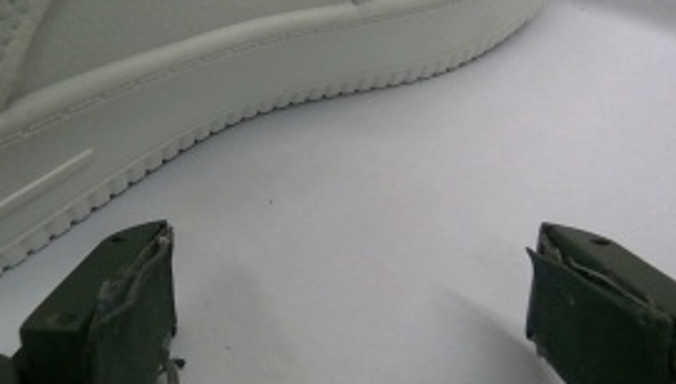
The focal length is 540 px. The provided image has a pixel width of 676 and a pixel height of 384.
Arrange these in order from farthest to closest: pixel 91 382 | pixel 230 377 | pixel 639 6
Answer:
pixel 639 6 > pixel 230 377 > pixel 91 382

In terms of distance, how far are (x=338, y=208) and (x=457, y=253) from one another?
0.097 ft

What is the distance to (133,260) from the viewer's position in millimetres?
76

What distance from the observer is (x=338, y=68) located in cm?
14.5

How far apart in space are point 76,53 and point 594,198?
0.124 m

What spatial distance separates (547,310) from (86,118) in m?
0.090

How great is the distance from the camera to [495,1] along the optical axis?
16.5cm

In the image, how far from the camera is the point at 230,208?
0.414 feet

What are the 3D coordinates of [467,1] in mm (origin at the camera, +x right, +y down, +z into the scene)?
(35, -52, 155)

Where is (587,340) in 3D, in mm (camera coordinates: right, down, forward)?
(35, 21, 78)

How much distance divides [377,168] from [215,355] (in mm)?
64

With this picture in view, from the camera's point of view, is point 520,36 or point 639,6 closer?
point 520,36

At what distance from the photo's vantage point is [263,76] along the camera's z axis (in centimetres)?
13.2

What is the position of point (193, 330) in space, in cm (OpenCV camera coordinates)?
(-2.9, 2.8, 10.4)

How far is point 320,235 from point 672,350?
7.4 centimetres

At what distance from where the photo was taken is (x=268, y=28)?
0.398 feet

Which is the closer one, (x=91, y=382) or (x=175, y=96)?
(x=91, y=382)

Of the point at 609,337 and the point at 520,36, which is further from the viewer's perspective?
the point at 520,36

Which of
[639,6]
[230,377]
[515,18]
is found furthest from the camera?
[639,6]

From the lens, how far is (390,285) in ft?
0.383

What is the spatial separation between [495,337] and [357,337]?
28 mm

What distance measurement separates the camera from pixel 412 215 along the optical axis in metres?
0.131

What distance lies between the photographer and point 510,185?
0.464 ft
